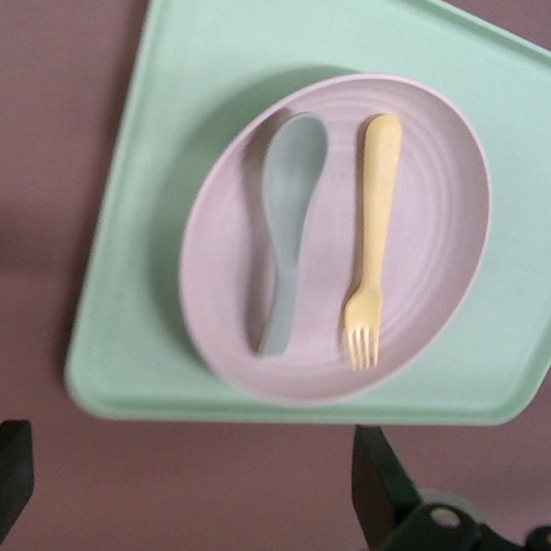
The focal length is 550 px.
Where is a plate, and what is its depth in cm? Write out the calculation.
Location: (442, 194)
Edges: (255, 396), (413, 81)
Apparent span = √((413 - 255)² + (396 - 81)²) = 352 px
Actual span ≈ 19.3 cm
Depth = focal length · actual span / apparent span = 550 · 19.3 / 352 = 30.2 cm
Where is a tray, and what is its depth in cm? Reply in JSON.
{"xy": [261, 13], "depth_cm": 27.0}
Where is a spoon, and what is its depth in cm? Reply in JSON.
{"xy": [299, 146], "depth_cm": 26.6}
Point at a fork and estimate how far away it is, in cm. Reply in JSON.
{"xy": [383, 132], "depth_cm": 28.7}
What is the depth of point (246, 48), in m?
0.272
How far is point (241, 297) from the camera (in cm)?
30.2
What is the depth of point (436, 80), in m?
0.316
